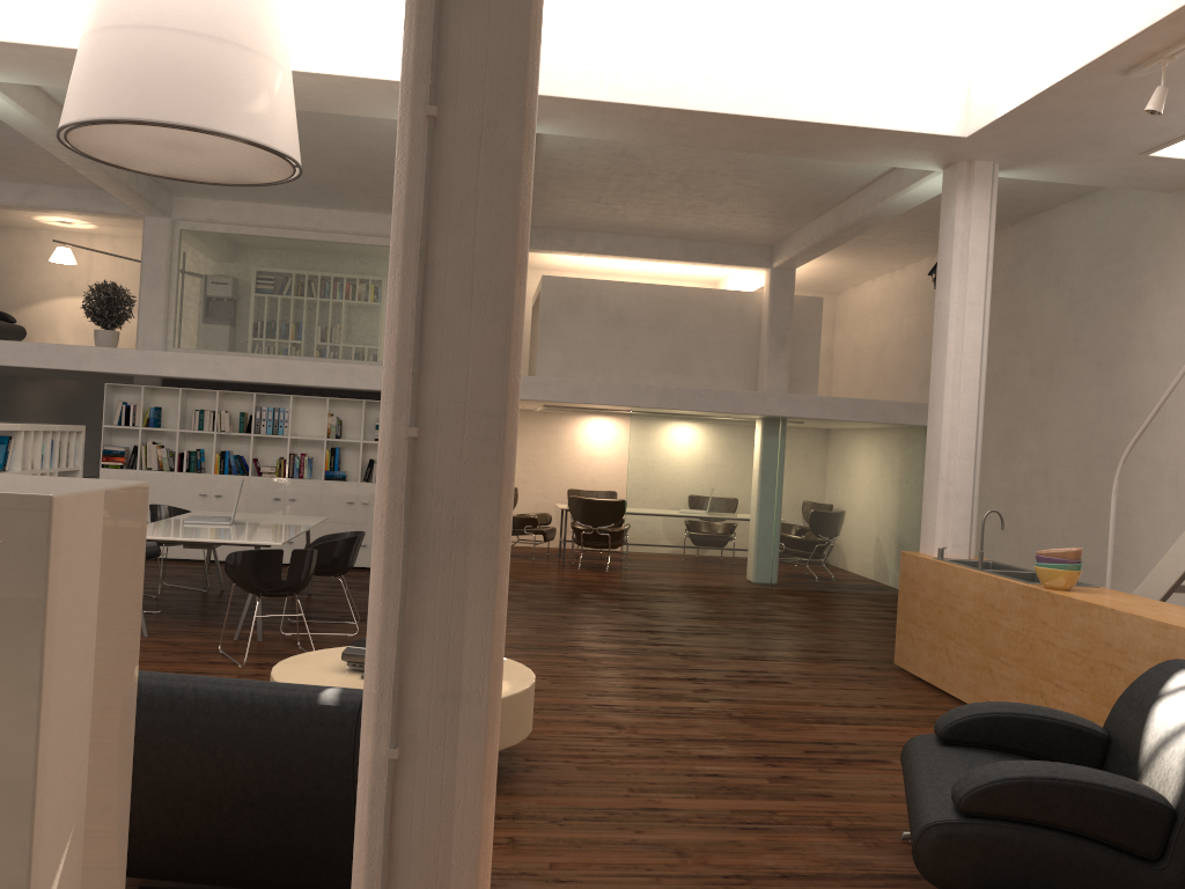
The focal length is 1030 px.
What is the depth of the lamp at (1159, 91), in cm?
716.3
